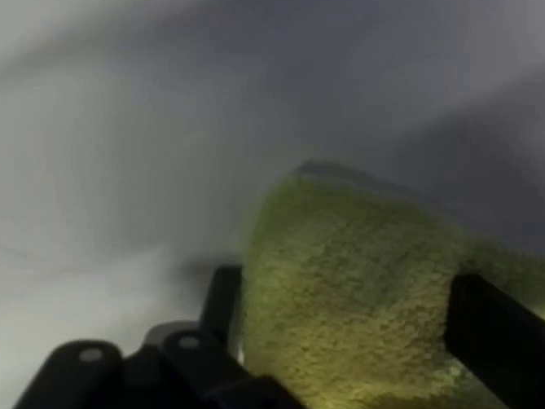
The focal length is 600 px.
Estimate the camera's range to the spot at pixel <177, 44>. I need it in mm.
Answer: 140 millimeters
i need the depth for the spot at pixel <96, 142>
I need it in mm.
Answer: 146 millimeters
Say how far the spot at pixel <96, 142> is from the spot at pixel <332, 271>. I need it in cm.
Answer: 6.8 centimeters
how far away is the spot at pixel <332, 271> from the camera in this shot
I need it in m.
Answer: 0.154 meters
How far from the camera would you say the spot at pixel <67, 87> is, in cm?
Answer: 14.1 centimeters
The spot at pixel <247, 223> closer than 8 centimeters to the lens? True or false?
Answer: false
